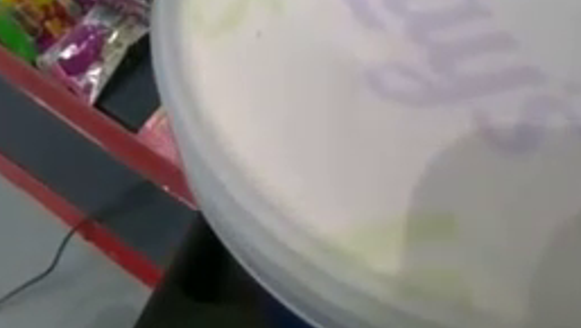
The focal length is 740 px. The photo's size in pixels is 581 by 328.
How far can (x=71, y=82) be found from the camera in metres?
0.918

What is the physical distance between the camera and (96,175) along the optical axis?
52.02 inches

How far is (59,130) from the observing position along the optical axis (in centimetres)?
137.4

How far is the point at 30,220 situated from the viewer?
1441 mm

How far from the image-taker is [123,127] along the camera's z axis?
892 millimetres

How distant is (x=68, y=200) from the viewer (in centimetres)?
130.7
